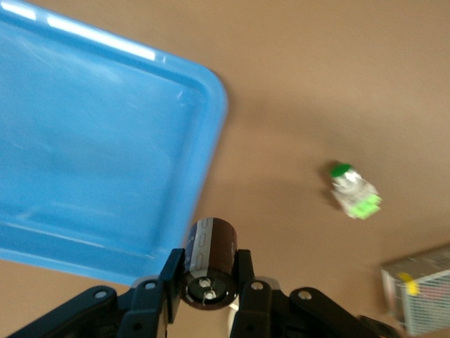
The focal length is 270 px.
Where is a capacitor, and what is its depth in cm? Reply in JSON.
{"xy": [208, 285], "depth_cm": 13.2}
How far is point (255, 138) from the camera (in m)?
0.304
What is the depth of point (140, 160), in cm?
30.3
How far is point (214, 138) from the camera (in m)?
0.278
